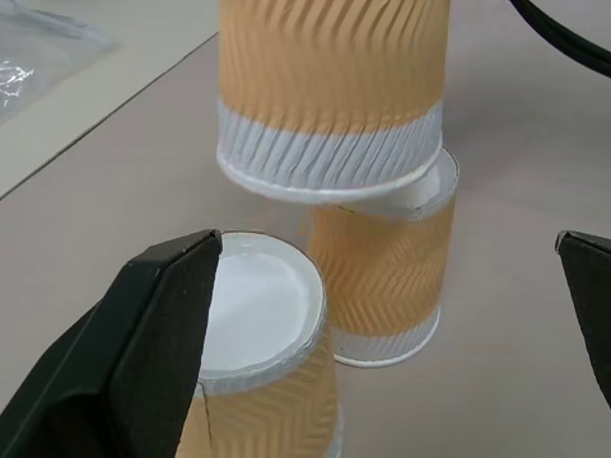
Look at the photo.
[INFO] more remote of the spot at pixel [544, 205] and the spot at pixel [120, 328]: spot at pixel [544, 205]
[INFO] the spot at pixel [396, 364] depth (cm): 21.7
[INFO] the spot at pixel [488, 180] camera range (cm): 30.4
[INFO] closer to camera (the spot at pixel [368, 130] vs the spot at pixel [154, 400]): spot at pixel [154, 400]
[INFO] the spot at pixel [584, 248] z distance from camera (cm): 8.9
